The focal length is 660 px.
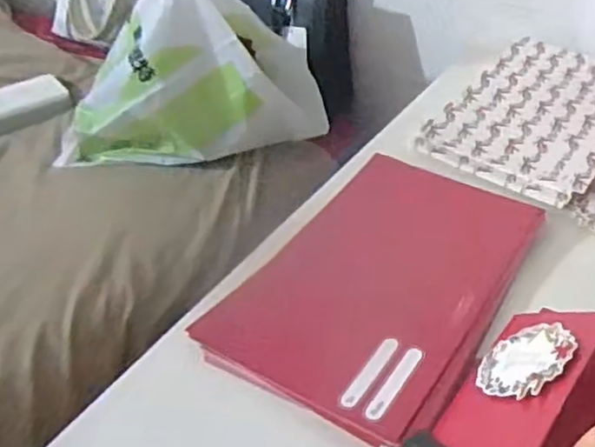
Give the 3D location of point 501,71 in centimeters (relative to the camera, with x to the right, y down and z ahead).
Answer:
(24.1, -17.9, 74.4)

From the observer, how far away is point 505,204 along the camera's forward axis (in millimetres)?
575

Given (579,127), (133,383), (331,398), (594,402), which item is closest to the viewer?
(594,402)

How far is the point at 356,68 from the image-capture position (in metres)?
1.002

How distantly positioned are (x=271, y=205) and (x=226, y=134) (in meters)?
0.106

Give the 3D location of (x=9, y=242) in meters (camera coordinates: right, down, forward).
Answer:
(-0.302, 0.017, 0.804)

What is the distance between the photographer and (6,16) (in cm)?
132.4

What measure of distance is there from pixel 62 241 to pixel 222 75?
0.253m

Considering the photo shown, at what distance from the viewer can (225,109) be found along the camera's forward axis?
2.738ft

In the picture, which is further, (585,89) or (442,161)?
(585,89)

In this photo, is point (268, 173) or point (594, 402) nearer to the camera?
point (594, 402)

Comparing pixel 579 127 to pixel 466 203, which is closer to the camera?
pixel 466 203

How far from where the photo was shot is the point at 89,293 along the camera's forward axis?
2.432ft

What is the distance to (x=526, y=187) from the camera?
596 millimetres

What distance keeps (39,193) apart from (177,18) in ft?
0.895

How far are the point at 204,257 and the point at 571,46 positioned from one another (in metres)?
0.526

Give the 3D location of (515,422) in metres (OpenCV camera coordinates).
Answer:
(0.133, 0.120, 0.392)

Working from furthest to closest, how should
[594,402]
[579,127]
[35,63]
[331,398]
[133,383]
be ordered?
1. [35,63]
2. [579,127]
3. [133,383]
4. [331,398]
5. [594,402]

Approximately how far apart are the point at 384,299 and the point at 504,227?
0.131 m

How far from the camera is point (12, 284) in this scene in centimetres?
74.7

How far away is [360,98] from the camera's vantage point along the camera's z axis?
1019 mm

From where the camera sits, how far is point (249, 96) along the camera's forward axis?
81.8 cm

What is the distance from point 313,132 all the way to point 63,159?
0.317m
